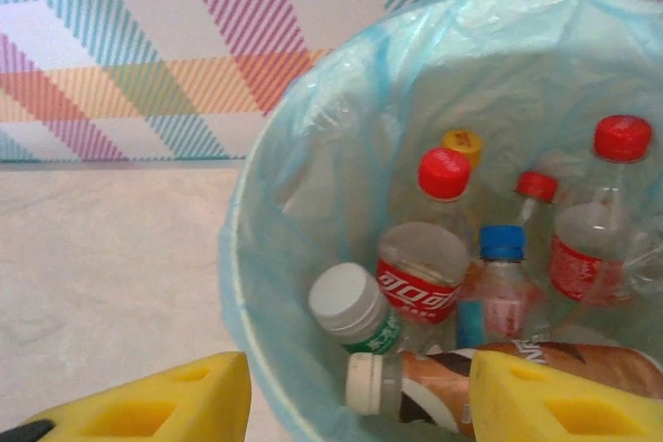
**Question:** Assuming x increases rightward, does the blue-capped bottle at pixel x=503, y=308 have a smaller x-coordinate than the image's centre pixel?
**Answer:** no

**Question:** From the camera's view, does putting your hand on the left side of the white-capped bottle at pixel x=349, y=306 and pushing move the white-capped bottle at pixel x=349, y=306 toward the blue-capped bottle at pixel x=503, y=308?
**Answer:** yes

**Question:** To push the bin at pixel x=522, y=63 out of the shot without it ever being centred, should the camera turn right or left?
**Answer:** left

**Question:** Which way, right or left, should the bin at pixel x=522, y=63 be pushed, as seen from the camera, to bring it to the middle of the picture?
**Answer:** left

